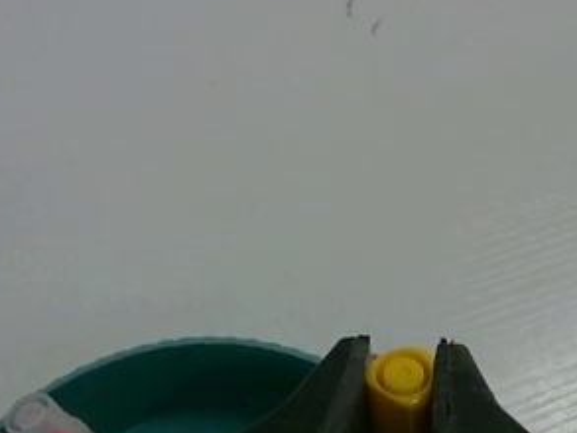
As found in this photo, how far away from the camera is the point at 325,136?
336mm

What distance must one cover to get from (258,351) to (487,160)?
156mm

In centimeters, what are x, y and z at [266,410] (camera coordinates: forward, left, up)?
(24.4, 0.7, -6.1)

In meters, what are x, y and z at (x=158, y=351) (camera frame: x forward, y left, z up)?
(0.215, 0.034, -0.037)

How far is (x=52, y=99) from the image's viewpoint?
35.8 cm

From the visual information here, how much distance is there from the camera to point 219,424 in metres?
0.261

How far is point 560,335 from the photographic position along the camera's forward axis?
0.291 metres

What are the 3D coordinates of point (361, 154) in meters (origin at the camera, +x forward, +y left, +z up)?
(0.331, -0.031, 0.026)

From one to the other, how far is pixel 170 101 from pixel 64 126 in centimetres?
4.5

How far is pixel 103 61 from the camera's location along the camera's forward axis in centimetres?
36.2

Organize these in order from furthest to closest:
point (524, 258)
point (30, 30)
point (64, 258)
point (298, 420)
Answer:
point (30, 30) > point (64, 258) > point (524, 258) > point (298, 420)

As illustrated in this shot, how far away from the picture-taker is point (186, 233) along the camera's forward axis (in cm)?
32.6

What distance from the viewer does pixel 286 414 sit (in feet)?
0.343

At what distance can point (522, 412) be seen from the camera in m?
0.281

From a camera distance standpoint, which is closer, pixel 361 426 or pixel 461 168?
pixel 361 426

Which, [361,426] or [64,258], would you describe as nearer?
[361,426]

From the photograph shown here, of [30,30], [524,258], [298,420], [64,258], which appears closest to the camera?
[298,420]

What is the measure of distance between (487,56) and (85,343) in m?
0.208

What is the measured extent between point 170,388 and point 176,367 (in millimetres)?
18

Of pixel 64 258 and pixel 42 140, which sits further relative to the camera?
pixel 42 140

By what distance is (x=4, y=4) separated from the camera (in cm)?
38.0

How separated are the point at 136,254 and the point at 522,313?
156 mm

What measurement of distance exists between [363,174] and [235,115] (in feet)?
0.203
